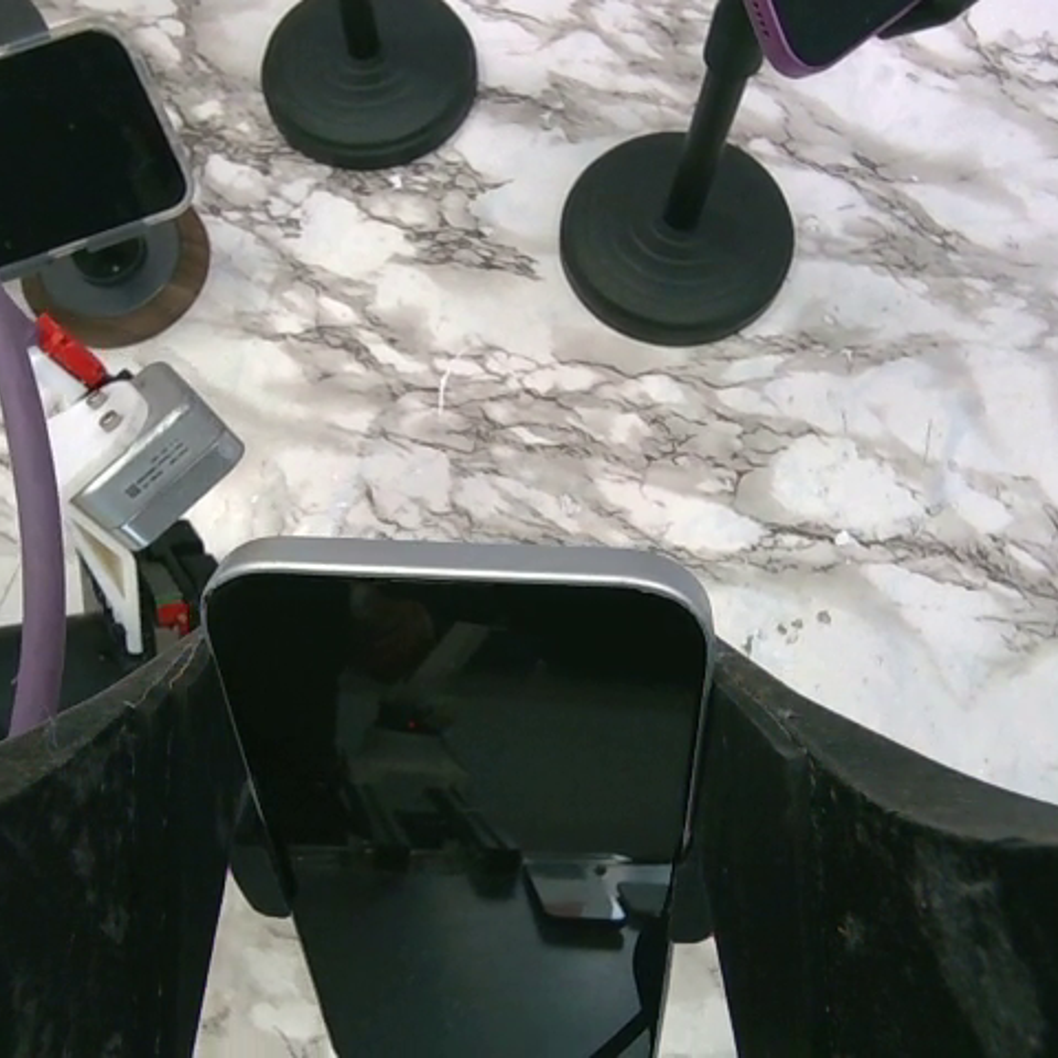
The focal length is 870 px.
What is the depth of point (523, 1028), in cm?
15.4
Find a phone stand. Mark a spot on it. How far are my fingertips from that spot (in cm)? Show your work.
Where the fingertips would meet: pixel (462, 649), depth ≈ 14.9 cm
Phone stand: pixel (369, 82), depth ≈ 43.3 cm
Ahead = object depth − fingertip depth = 43.3 − 14.9 = 28.4 cm
Right of the fingertips ≈ -5.8 cm
Down from the fingertips ≈ -24.8 cm
Straight-line distance = √(ahead² + right² + down²) = √(28.4² + (-5.8)² + (-24.8)²) = 38.1 cm
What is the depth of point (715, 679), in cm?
11.8
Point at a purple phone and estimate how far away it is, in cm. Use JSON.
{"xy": [805, 34], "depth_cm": 20.5}
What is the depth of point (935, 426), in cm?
39.6
